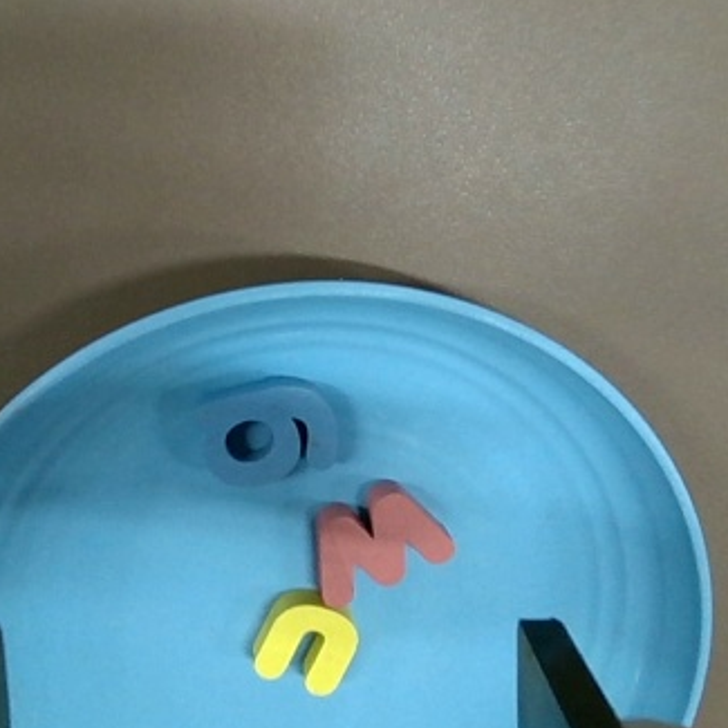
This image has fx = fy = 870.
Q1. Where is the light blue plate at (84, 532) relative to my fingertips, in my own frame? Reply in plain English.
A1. The move is 1.8 inches left, 0.1 inches up and 1.9 inches forward.

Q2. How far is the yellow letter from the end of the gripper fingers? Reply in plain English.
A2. The yellow letter is 2.2 inches away.

